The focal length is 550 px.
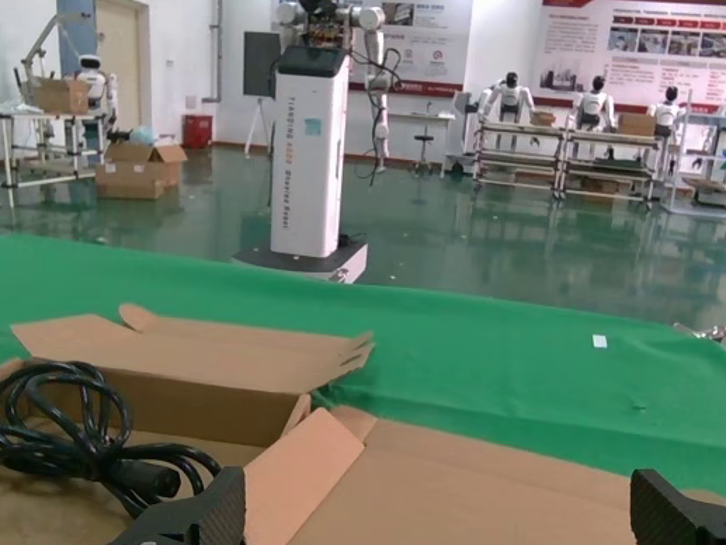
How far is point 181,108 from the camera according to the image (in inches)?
269.02

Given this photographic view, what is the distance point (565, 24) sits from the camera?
5.923 metres

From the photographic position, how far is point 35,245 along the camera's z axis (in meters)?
0.945

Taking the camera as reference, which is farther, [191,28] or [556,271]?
[191,28]

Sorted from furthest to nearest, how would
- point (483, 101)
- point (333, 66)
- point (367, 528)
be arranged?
point (483, 101) > point (333, 66) > point (367, 528)

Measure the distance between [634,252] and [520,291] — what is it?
143.1cm

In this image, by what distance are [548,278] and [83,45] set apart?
507.1 centimetres

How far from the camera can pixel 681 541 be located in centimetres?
11.9

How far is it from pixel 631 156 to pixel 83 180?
18.143ft

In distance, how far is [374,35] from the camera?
2595 millimetres

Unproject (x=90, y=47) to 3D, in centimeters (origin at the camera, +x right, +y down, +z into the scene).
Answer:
(-275.7, -228.7, 562.2)

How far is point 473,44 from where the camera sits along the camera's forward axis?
244.27 inches

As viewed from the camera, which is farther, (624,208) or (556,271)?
(624,208)

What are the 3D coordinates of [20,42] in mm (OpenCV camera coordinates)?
(-3097, -2081, 5050)

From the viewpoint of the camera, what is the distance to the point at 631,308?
9.840 feet

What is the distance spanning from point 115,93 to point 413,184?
3.124 m

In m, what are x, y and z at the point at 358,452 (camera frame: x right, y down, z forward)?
(-0.003, 0.142, 0.440)

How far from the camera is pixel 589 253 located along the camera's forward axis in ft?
12.929

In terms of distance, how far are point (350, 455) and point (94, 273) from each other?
579mm

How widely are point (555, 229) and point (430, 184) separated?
175.8cm

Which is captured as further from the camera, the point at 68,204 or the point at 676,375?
the point at 68,204

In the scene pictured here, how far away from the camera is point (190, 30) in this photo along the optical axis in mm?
6694

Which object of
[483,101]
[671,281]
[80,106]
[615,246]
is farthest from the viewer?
[483,101]
